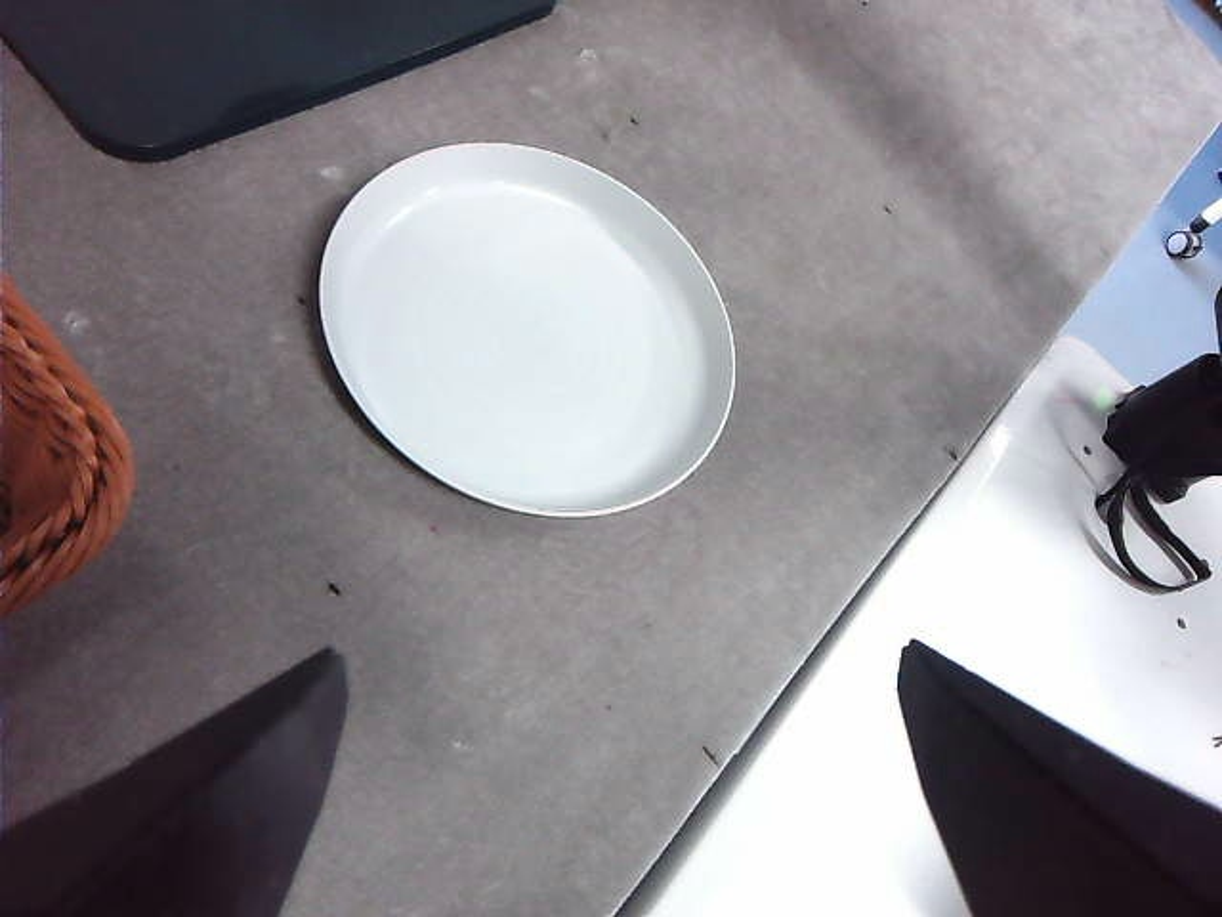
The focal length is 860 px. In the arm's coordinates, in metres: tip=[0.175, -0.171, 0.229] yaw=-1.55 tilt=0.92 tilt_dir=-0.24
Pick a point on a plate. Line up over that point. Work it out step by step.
Plate: at (526, 325)
Spot straight below the gripper: (433, 841)
Gap right in the image ≈ 0.016 m
Gap up in the image ≈ 0.213 m
Image right, in the arm's axes = (cos(yaw), sin(yaw)) = (cos(-1.55), sin(-1.55)) = (0.021, -1.000)
Image up, in the arm's axes = (-sin(yaw), cos(yaw)) = (1.000, 0.021)
Move = gap right × image right + gap up × image up = 0.016 × (0.021, -1.000) + 0.213 × (1.000, 0.021) = (0.213, -0.012) m
Goal = tip + move = (0.175, -0.171) + (0.213, -0.012) = (0.388, -0.183) m
Distance to move = √(0.213² + (-0.012)²) = 0.213 m
Lined up before the move (within 0.02 m)? 0.213 ≥ 0.02, so no
